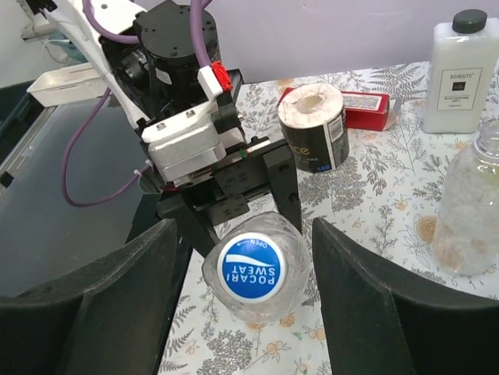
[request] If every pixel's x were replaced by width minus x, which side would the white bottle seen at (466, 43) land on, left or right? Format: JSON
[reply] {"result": "left"}
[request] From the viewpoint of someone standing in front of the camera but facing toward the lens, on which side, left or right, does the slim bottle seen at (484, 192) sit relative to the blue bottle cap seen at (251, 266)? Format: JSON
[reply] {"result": "left"}
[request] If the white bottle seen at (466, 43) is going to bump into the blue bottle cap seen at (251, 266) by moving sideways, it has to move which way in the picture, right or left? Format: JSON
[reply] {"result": "left"}
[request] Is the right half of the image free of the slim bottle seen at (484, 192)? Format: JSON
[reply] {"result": "no"}
